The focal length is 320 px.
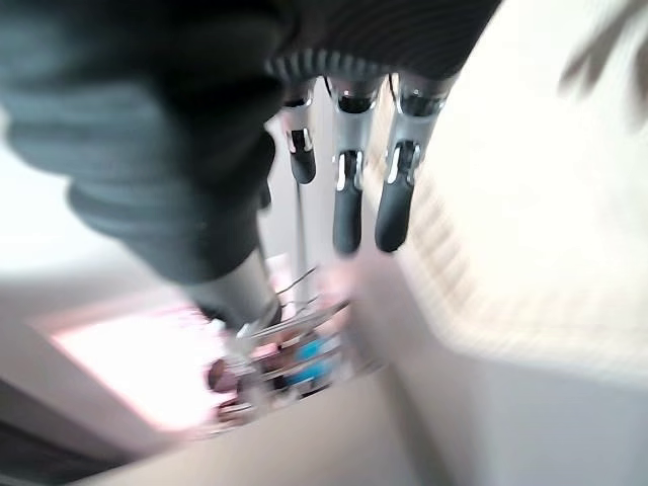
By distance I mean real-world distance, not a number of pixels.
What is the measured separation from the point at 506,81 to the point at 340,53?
0.335m

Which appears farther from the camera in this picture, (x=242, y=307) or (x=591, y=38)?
(x=591, y=38)

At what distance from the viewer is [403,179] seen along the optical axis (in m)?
0.142

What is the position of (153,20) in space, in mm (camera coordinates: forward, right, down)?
(44, -21, -32)

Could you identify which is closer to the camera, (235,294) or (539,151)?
(235,294)

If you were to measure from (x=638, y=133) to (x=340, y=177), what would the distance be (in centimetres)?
25.9

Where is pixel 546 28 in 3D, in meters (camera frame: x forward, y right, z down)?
(0.270, 0.203, -0.196)

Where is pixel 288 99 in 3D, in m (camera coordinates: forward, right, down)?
(0.122, -0.008, -0.060)

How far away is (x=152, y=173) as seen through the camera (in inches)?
2.52

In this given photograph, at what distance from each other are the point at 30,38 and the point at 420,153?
120 millimetres

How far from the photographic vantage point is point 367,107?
0.128 metres

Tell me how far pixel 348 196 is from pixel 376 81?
63mm

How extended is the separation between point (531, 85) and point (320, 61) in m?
0.327

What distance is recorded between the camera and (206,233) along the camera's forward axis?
0.286ft

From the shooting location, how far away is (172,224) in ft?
0.261

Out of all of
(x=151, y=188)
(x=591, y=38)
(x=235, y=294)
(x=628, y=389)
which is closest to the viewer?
(x=151, y=188)

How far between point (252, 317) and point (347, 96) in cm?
12.2

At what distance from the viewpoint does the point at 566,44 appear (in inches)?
10.29

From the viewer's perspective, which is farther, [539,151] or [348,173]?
[539,151]

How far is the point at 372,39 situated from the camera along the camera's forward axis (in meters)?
0.071

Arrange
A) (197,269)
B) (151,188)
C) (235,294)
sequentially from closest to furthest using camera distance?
(151,188) < (197,269) < (235,294)

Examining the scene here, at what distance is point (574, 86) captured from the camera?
269mm

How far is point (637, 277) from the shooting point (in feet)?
0.903
